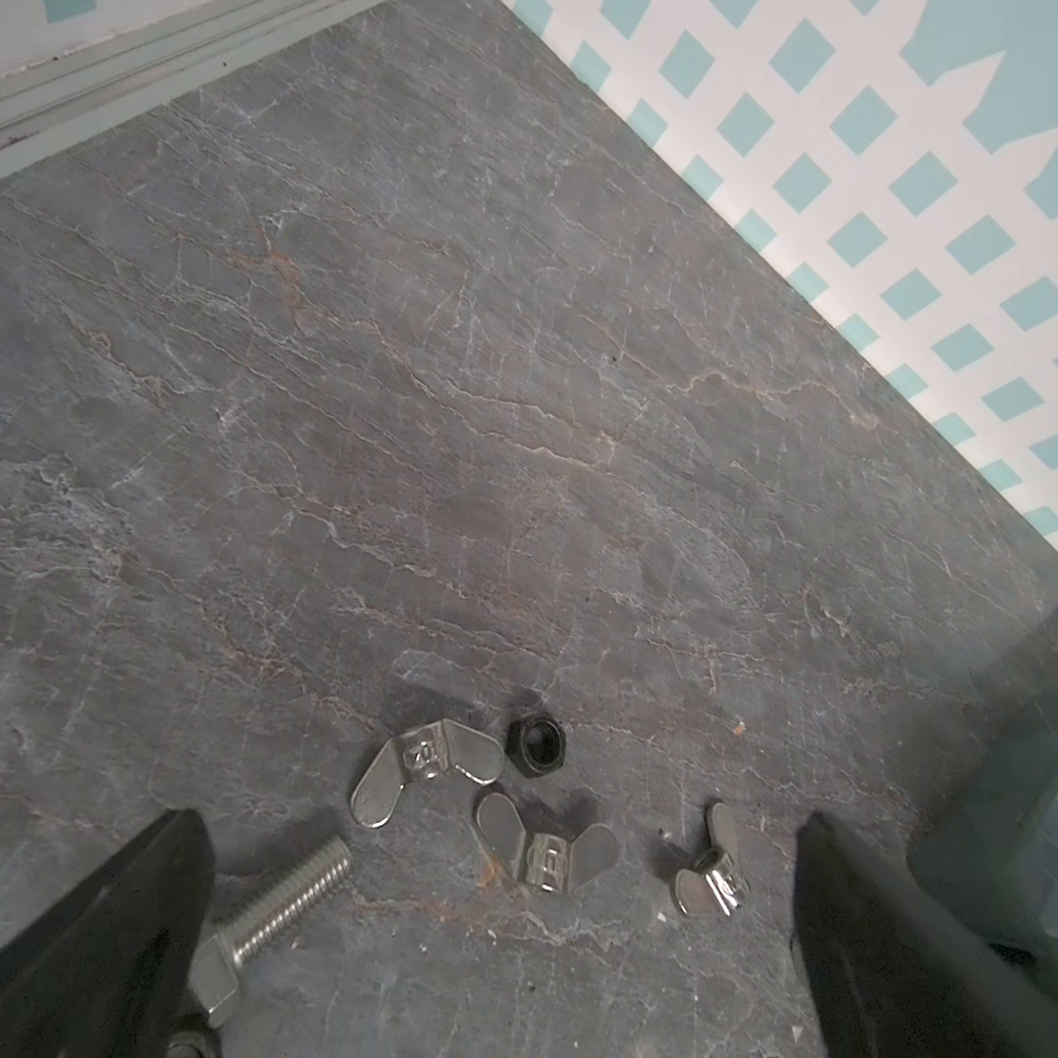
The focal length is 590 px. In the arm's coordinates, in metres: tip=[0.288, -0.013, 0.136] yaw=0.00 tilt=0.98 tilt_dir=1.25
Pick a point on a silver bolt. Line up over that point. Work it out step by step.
Silver bolt: at (278, 895)
Going straight down, the gripper lands at: (322, 831)
Error right in the image ≈ -0.014 m
Error up in the image ≈ -0.016 m
Image right, in the arm's axes = (cos(yaw), sin(yaw)) = (cos(0.00), sin(0.00)) = (1.000, 0.000)
Image up, in the arm's axes = (-sin(yaw), cos(yaw)) = (0.000, 1.000)
Move = error right * image right + error up * image up = -0.014 * (1.000, 0.000) + (-0.016) * (0.000, 1.000) = (-0.014, -0.016) m
Target = tip + move = (0.288, -0.013) + (-0.014, -0.016) = (0.274, -0.029) m
Distance to move = sqrt((-0.014)^2 + (-0.016)^2) = 0.021 m
Lined up before the move (within 0.02 m)? 0.021 >= 0.02, so no
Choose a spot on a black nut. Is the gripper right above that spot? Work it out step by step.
Black nut: at (536, 741)
Going straight down, the gripper lands at: (322, 831)
Error right in the image ≈ 0.081 m
Error up in the image ≈ 0.029 m
Image right, in the arm's axes = (cos(yaw), sin(yaw)) = (cos(0.00), sin(0.00)) = (1.000, 0.000)
Image up, in the arm's axes = (-sin(yaw), cos(yaw)) = (0.000, 1.000)
Move = error right * image right + error up * image up = 0.081 * (1.000, 0.000) + 0.029 * (0.000, 1.000) = (0.081, 0.029) m
Target = tip + move = (0.288, -0.013) + (0.081, 0.029) = (0.369, 0.016) m
Distance to move = sqrt(0.081^2 + 0.029^2) = 0.086 m
Lined up (within 0.02 m)? 0.086 >= 0.02, so no
